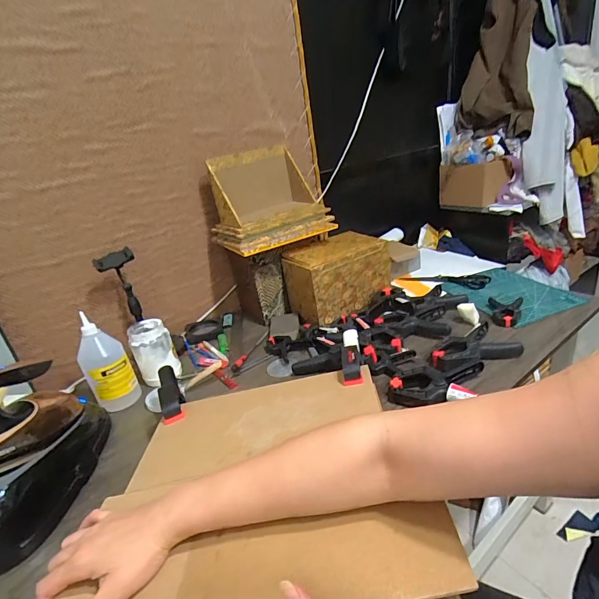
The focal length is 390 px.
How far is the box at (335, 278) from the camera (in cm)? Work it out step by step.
Opposite edges: (283, 276), (391, 276)
Real size ≈ 26.9 cm
Size in pixels = 391 - 283 = 108 px
Depth = focal length × real size / size in pixels = 390 × 26.9 / 108 = 97.1 cm
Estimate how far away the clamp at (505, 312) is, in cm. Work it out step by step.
Opposite edges: (487, 304), (522, 304)
Real size ≈ 7.9 cm
Size in pixels = 522 - 487 = 35 px
Depth = focal length × real size / size in pixels = 390 × 7.9 / 35 = 88.0 cm
